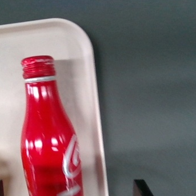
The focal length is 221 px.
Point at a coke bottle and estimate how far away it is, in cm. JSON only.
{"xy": [51, 164], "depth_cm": 16.4}
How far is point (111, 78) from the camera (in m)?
0.22
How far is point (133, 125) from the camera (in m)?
0.22
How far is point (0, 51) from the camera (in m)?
0.22
